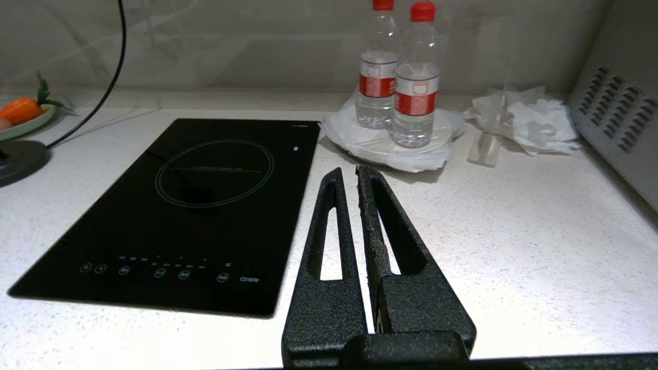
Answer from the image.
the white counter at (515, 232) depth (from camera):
0.42m.
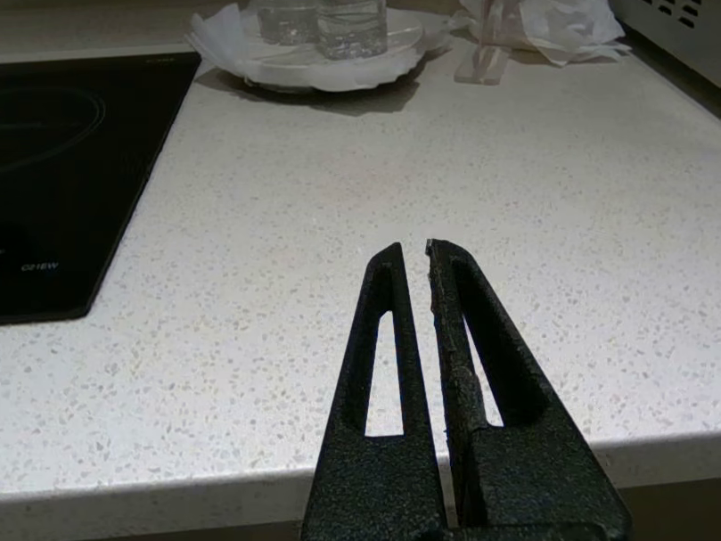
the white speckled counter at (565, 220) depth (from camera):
0.36m.
